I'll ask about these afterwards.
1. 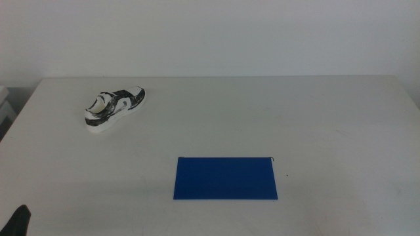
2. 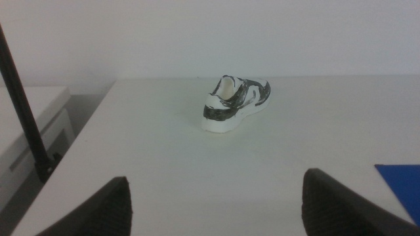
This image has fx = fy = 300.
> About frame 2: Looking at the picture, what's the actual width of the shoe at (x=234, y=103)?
About 7.8 centimetres.
